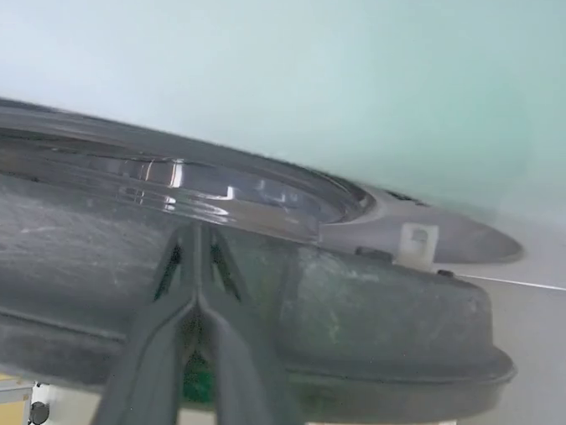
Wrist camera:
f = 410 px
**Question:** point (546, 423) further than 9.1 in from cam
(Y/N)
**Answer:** Y

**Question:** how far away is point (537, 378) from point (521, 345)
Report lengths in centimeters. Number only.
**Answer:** 4.0

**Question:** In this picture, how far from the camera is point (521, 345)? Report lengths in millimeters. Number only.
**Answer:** 585

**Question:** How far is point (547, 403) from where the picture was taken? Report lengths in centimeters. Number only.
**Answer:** 56.1

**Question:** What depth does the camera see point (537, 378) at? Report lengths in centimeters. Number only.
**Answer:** 57.0

